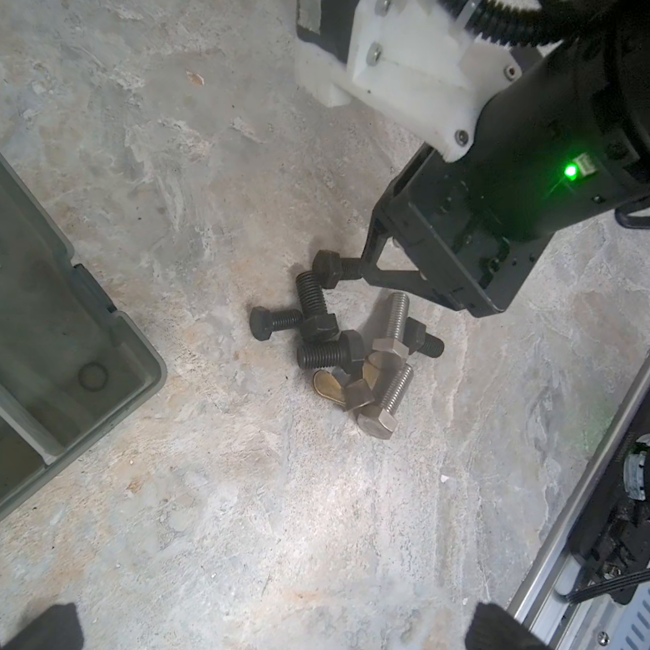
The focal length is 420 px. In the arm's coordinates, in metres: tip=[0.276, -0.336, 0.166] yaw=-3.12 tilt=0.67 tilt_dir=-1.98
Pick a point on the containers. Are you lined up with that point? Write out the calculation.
Containers: at (85, 293)
Going straight down, the gripper lands at: (185, 515)
Offset right in the picture ≈ -0.054 m
Offset up in the picture ≈ 0.104 m
Picture right, in the arm's axes = (cos(yaw), sin(yaw)) = (cos(-3.12), sin(-3.12)) = (-1.000, -0.022)
Picture up, in the arm's axes = (-sin(yaw), cos(yaw)) = (0.022, -1.000)
Move = offset right × picture right + offset up × picture up = -0.054 × (-1.000, -0.022) + 0.104 × (0.022, -1.000) = (0.056, -0.103) m
Goal = tip + move = (0.276, -0.336) + (0.056, -0.103) = (0.332, -0.439) m
Distance to move = √(0.056² + (-0.103)²) = 0.117 m
Lined up (within 0.02 m)? 0.117 ≥ 0.02, so no
